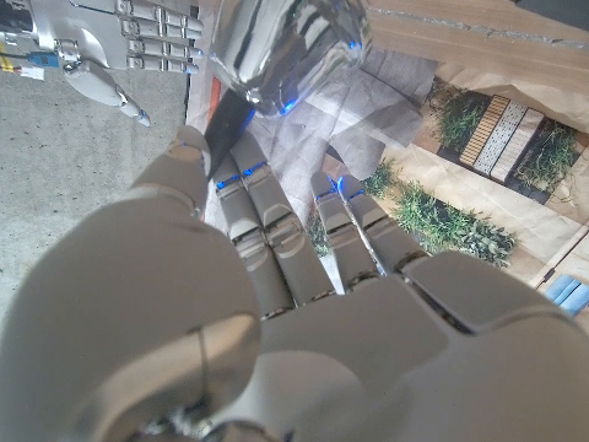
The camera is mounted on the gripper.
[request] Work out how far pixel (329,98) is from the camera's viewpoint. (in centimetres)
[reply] 68.8 centimetres
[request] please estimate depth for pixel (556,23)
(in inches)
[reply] 8.6 inches
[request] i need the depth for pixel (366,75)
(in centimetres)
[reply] 62.6 centimetres
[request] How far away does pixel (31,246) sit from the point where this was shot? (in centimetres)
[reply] 85.0 centimetres
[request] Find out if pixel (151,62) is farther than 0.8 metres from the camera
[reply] no
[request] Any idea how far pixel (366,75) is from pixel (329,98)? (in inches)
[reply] 4.0 inches
